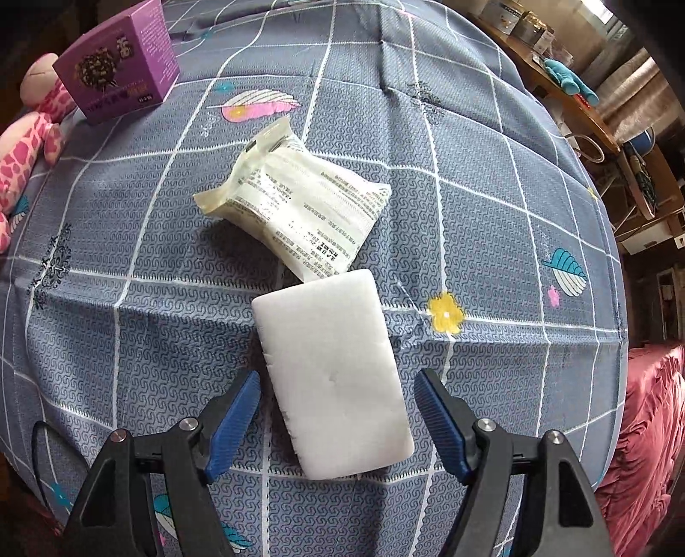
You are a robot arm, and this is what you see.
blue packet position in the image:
not in frame
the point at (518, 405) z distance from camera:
0.149m
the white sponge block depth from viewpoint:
0.108m
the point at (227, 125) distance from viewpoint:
0.160m
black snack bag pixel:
no black snack bag in this image
